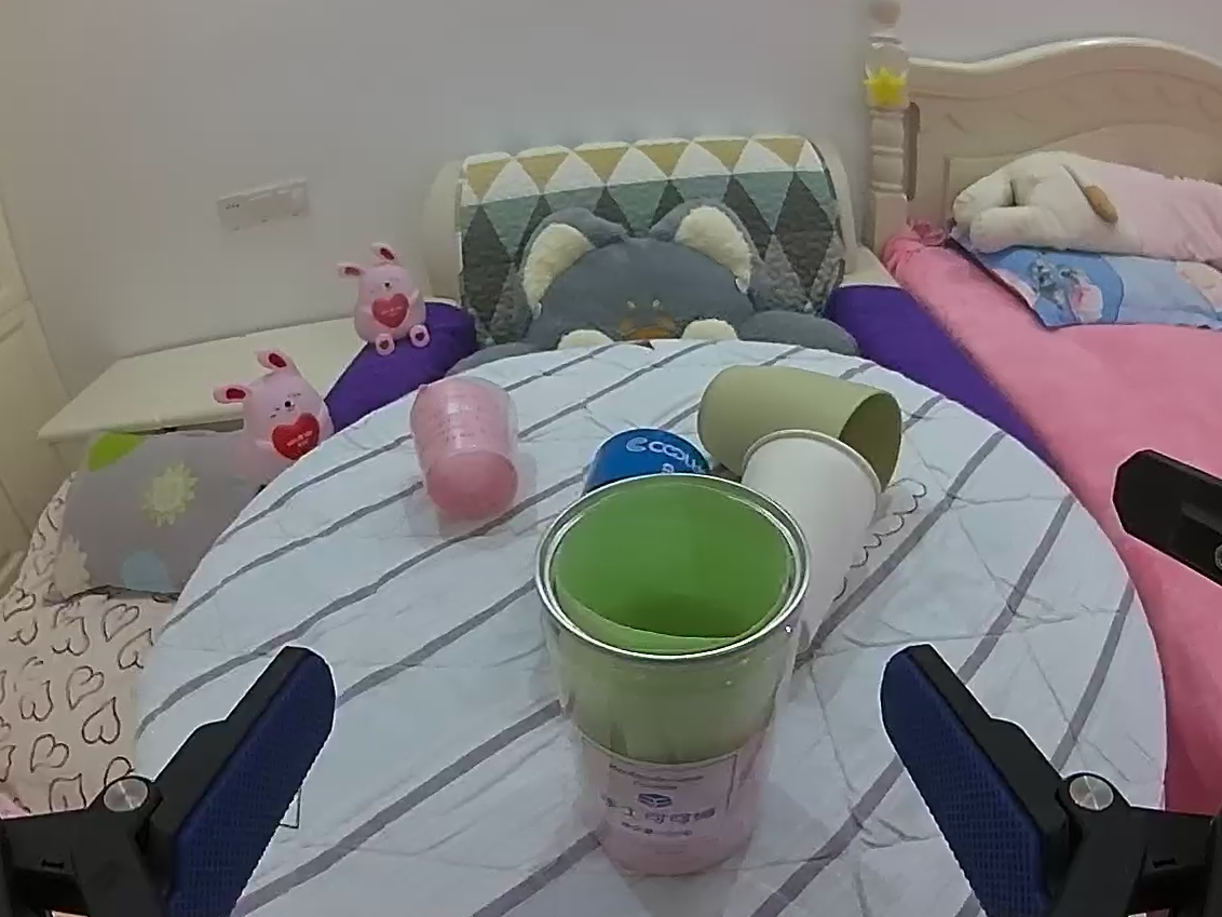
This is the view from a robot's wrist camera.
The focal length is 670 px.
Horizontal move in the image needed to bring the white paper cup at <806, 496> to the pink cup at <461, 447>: left.
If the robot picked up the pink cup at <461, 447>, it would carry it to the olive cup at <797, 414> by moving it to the right in the frame.
